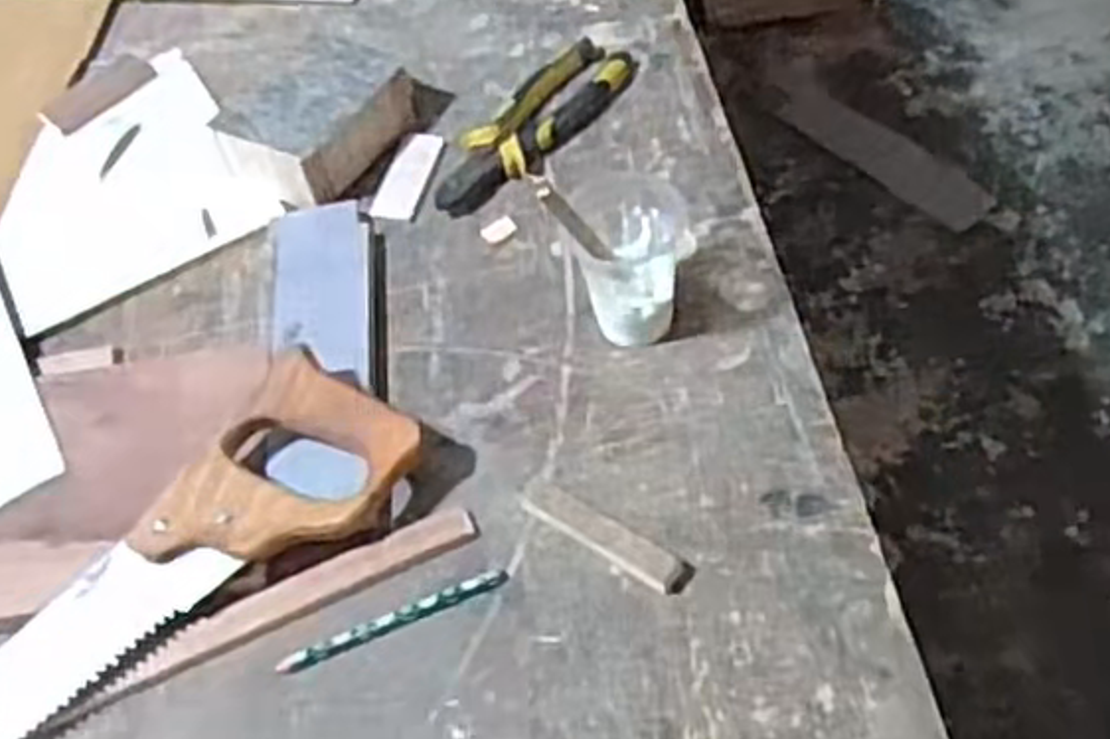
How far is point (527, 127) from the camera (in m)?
0.882
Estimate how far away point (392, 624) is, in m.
0.671
